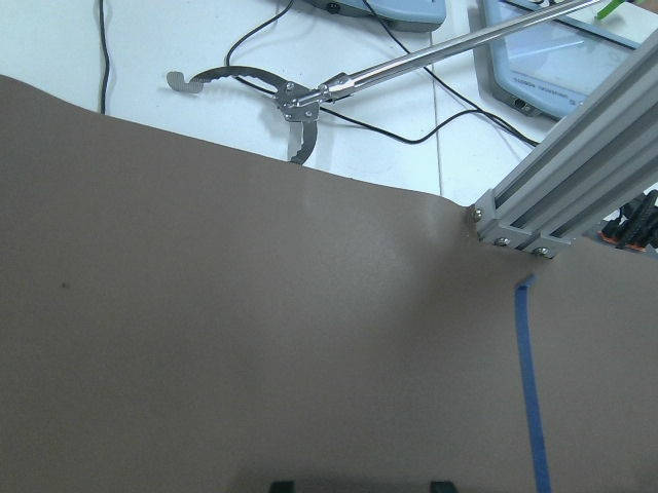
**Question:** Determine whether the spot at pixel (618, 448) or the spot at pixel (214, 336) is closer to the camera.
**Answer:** The spot at pixel (214, 336)

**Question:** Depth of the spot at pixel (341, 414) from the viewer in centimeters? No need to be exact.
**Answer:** 26 cm

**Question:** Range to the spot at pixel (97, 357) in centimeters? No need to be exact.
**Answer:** 23 cm

